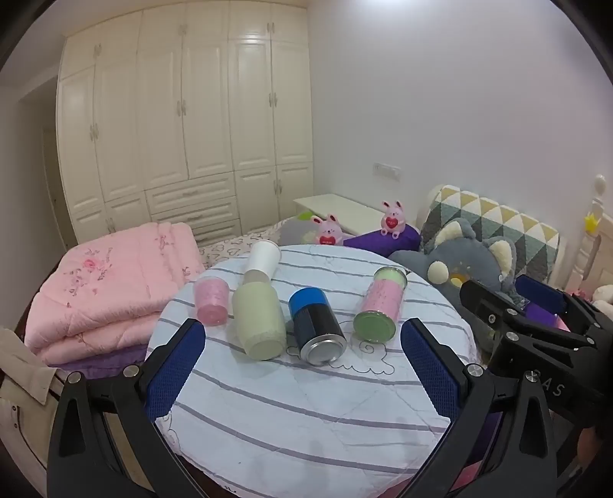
Q1. How far into the scene is the spot at pixel (405,307), counting from the camera? Answer in m. Number only.
A1. 0.40

Q2. Tell me the distance from the viewpoint to the spot at pixel (292,80). Answer in m. Number only.
A2. 1.77

Q3. Which sits closer to the camera, the spot at pixel (138,105) or the spot at pixel (323,186), in this frame?
A3. spot at pixel (138,105)

Q4. the depth at the spot at pixel (440,402)? Answer in m. Number only.
A4. 0.06

Q5. What distance separates the spot at pixel (333,156) from the camera? Answer in m. Number only.
A5. 1.92

Q6. What's the camera's distance to the spot at pixel (114,148)? Answer in m. Number only.
A6. 1.31

